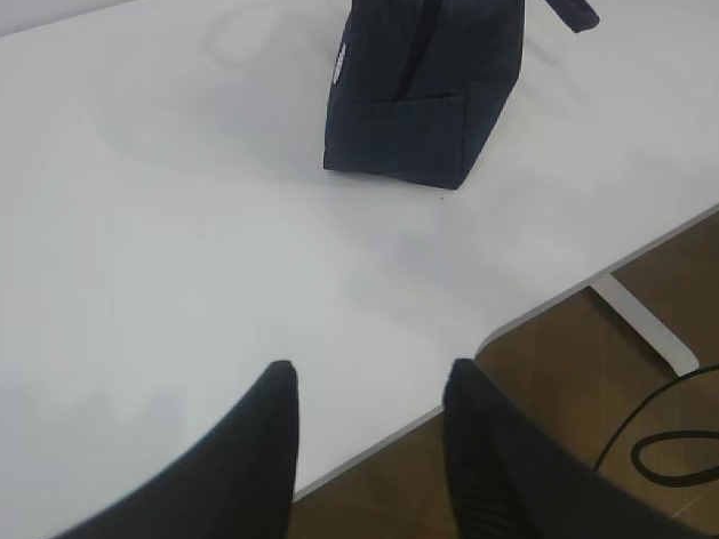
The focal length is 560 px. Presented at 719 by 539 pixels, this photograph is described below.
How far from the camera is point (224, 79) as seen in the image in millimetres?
587

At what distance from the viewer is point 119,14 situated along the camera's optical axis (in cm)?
65.4

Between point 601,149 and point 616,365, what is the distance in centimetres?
77.2

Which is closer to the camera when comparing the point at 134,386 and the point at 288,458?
the point at 288,458

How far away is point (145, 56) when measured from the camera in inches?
23.85

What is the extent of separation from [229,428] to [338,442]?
0.940ft

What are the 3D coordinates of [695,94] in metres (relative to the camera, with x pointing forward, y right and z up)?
(0.600, 0.359, 0.188)

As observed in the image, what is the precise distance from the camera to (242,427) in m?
0.089

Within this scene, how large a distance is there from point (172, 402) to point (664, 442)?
104.5cm

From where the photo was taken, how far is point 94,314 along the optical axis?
413 millimetres

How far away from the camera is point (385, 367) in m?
0.396

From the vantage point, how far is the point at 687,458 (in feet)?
3.556

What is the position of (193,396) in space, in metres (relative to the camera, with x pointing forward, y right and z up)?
(0.378, -0.110, -0.084)

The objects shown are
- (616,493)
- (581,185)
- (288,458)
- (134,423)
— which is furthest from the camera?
(581,185)

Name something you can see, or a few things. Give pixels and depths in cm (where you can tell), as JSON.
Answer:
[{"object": "white table leg", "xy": [647, 322], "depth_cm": 121.2}, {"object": "black cable", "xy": [679, 435]}]

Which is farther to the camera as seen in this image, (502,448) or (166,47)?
(166,47)

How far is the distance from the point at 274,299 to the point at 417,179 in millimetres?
166

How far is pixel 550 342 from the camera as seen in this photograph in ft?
3.955
